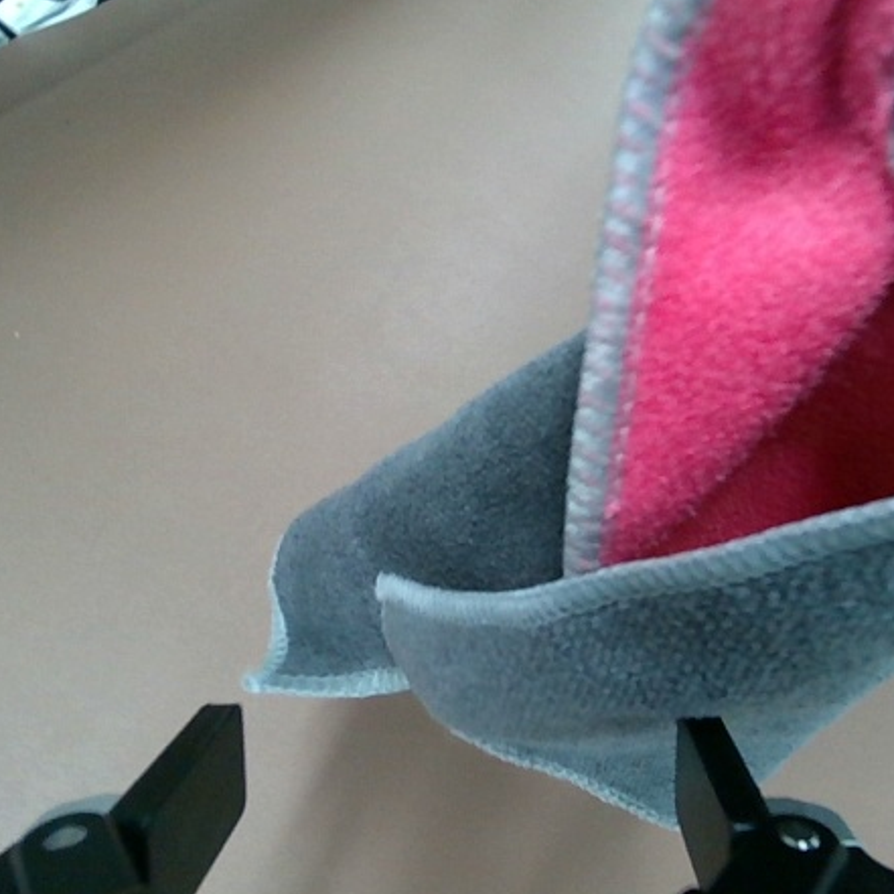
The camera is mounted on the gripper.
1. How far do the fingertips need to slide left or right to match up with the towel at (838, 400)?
right 61 millimetres
